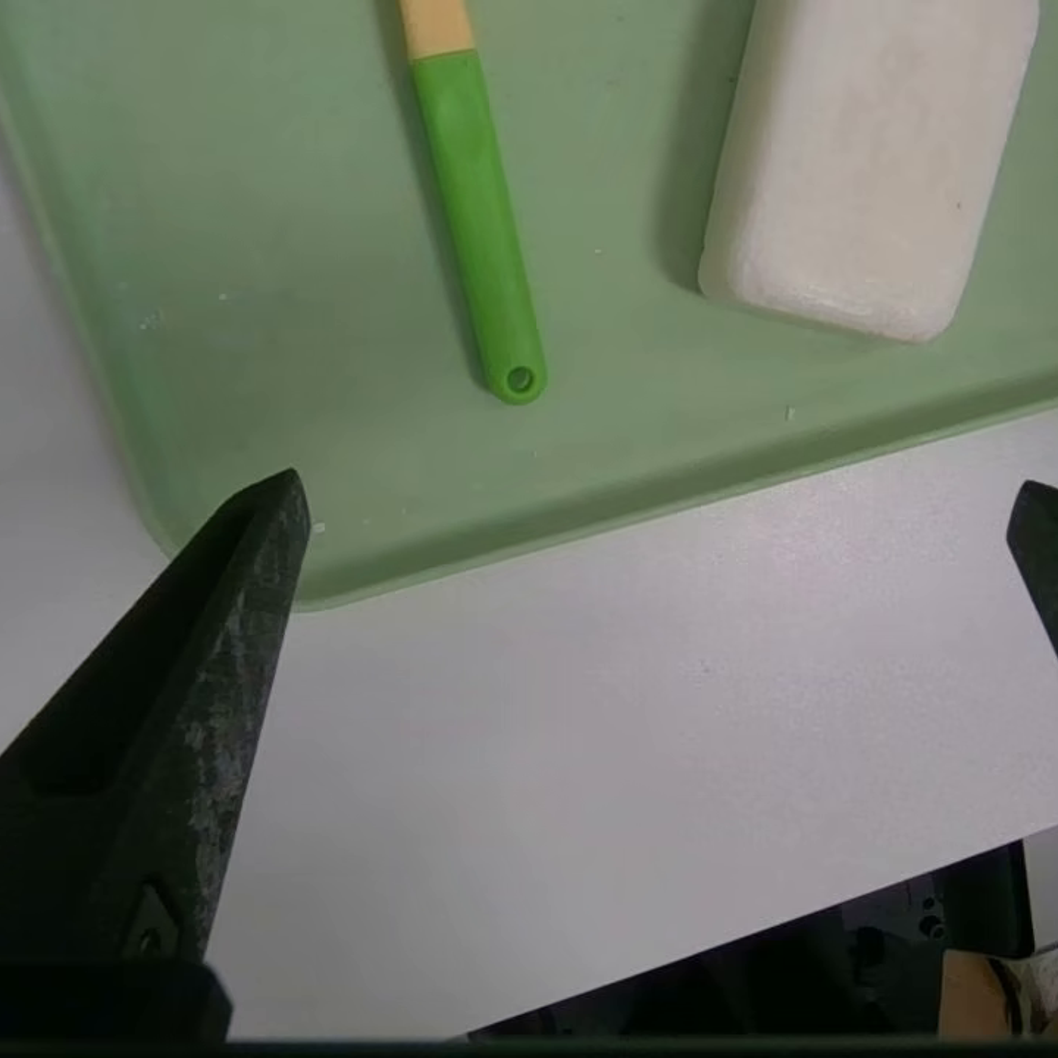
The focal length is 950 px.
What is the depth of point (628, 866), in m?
0.27
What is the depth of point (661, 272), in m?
0.23
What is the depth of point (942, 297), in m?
0.22
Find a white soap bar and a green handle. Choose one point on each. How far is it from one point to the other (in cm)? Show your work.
White soap bar: pixel (880, 78), depth: about 20.1 cm
Green handle: pixel (448, 83), depth: about 19.7 cm
Offset across the image: about 9.2 cm
Depth offset = 20.1 - 19.7 = 0.4 cm
Distance = sqrt(offset across the image^2 + depth offset^2) = sqrt(9.2^2 + 0.4^2) = 9.2 cm
